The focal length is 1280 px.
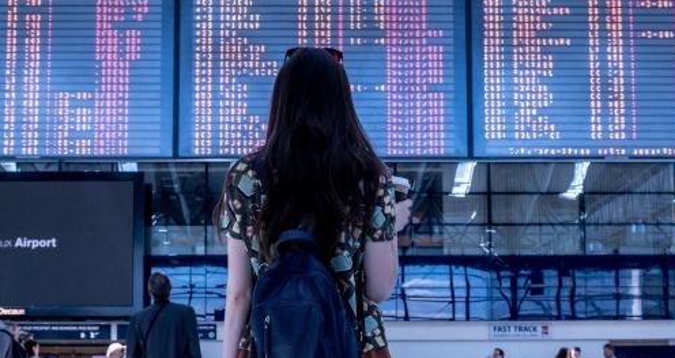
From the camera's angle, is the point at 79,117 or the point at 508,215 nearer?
the point at 79,117

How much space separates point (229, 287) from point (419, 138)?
1087 centimetres

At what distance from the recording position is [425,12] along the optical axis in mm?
13884

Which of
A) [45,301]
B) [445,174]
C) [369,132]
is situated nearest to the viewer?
[369,132]

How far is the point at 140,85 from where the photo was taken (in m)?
13.8

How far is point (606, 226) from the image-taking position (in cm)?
3223

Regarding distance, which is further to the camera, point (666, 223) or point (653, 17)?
point (666, 223)

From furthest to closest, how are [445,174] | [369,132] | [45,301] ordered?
[445,174]
[45,301]
[369,132]

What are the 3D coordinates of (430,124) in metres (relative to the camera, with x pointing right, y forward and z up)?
(1.00, 13.71, 0.58)

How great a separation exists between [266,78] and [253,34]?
487 mm

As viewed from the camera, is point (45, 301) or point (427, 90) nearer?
point (427, 90)

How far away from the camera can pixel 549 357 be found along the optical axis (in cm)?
2930

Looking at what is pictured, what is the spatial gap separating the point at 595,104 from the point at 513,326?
16100 mm

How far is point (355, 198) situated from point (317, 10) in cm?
1105

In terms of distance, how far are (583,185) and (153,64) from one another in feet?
66.7

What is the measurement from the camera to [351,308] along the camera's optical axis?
281 cm

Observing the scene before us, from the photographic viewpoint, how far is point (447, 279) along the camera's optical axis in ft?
102

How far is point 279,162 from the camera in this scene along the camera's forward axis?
2.84 meters

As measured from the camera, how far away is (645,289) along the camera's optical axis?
31924 millimetres

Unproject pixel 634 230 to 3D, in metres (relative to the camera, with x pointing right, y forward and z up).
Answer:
(7.51, 32.39, -1.31)

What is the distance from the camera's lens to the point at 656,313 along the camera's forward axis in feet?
104

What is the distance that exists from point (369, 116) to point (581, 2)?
104 inches

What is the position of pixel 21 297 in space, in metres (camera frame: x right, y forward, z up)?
(-4.11, 16.55, -1.54)
